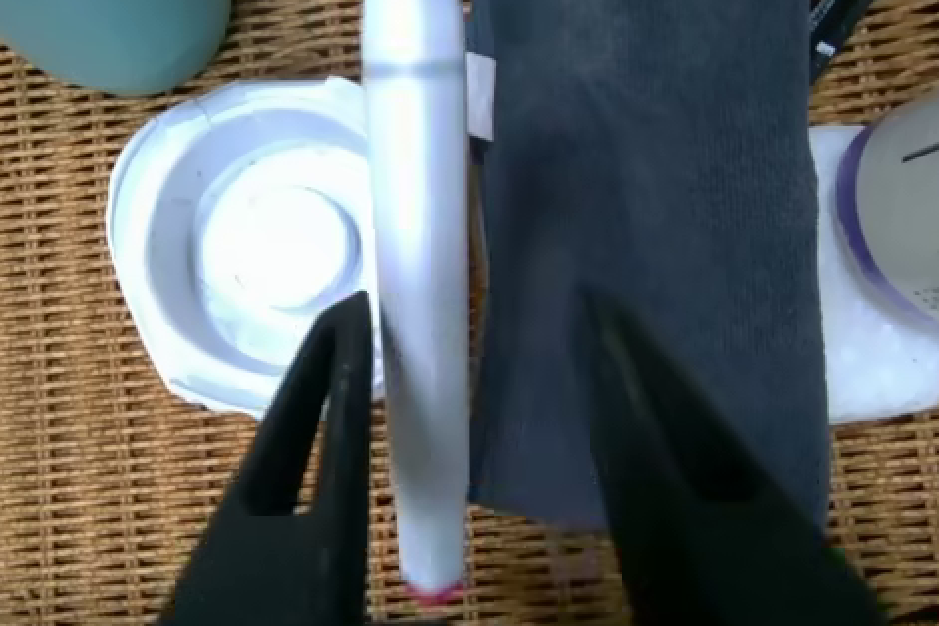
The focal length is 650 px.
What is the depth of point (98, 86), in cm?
20.5
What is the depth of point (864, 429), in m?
0.20
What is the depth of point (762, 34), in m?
0.16
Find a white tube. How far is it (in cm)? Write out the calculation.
Location: (413, 274)
Edge pixels: (380, 284), (468, 279)
Apparent size = √((468 - 380)² + (284 - 279)²) = 88 px
Physical size ≈ 1.5 cm
Depth = focal length × physical size / apparent size = 650 × 1.5 / 88 = 11.1 cm
